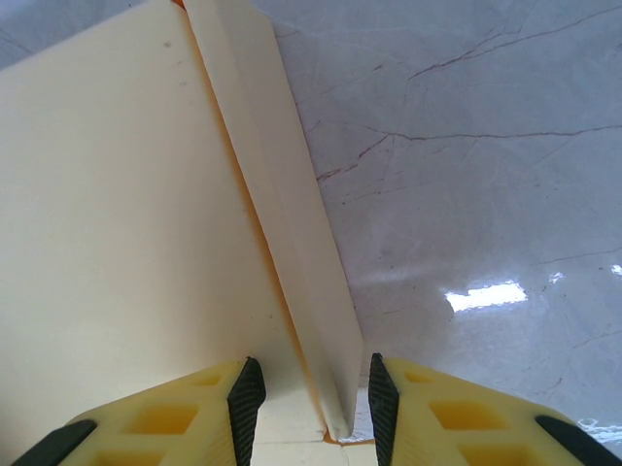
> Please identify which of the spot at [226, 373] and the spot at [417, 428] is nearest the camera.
The spot at [417, 428].
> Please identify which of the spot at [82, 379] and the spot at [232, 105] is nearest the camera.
The spot at [232, 105].
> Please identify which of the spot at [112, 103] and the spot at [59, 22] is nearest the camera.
The spot at [112, 103].
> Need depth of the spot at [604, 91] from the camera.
8.9 centimeters.
